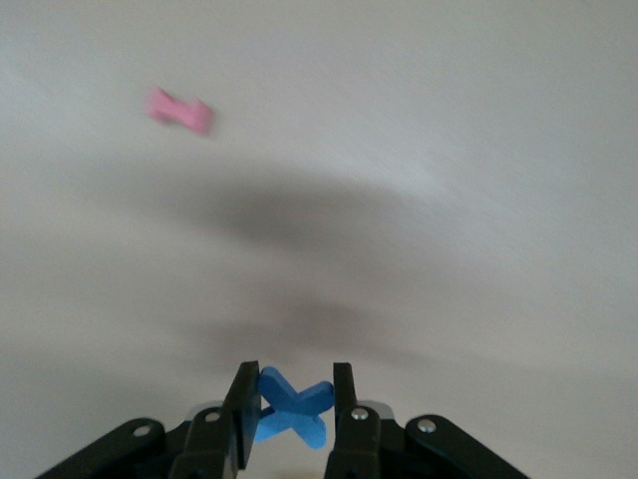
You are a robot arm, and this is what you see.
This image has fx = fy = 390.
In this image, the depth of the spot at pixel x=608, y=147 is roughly 20.1 cm.
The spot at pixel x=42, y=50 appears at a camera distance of 20.9 cm.
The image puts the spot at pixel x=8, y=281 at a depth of 23.2 cm.
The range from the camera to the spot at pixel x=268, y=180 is 21.4 cm.
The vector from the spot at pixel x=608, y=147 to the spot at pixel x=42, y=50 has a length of 30.8 cm.
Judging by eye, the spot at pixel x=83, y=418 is 24.4 cm from the camera.
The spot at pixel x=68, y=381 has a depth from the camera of 24.0 cm.
